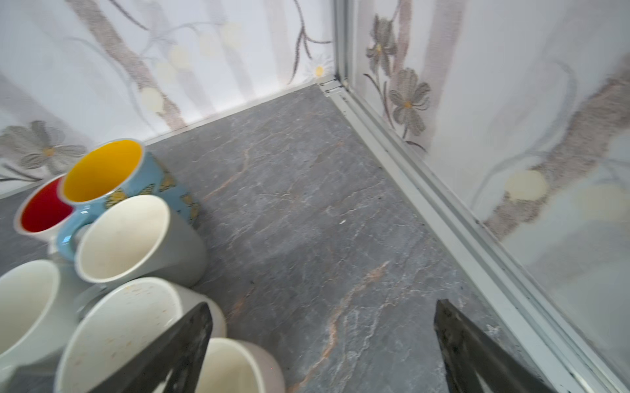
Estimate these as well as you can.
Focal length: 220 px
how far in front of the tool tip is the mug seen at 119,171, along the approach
194 mm
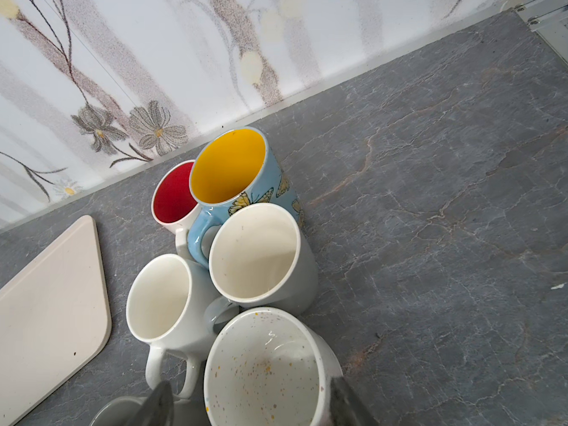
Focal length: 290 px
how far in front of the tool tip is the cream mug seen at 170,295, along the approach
193 mm
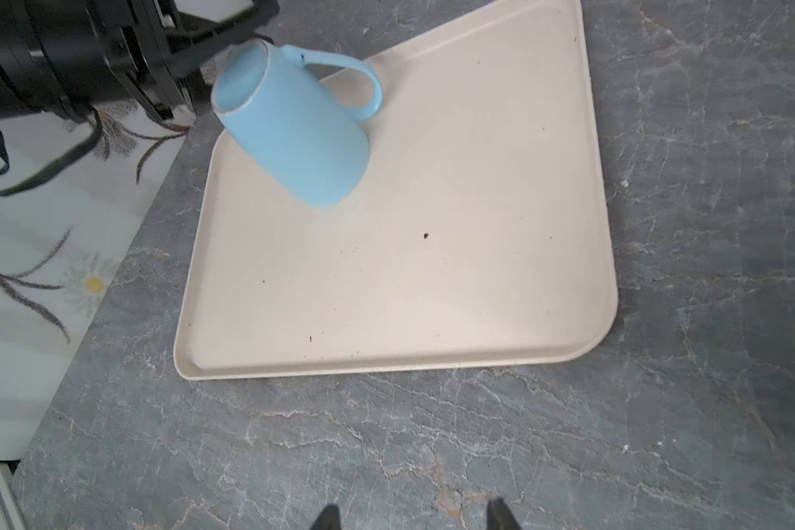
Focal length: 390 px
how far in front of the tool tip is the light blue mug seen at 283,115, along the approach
250 mm
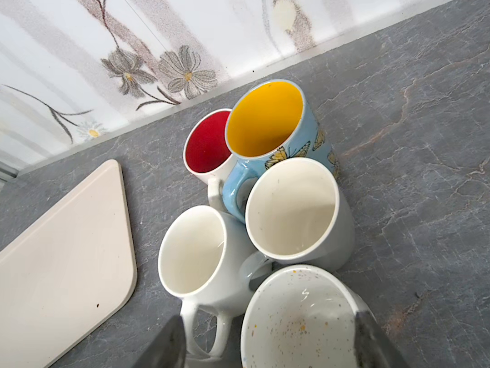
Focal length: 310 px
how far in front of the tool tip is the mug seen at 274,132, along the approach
249 mm
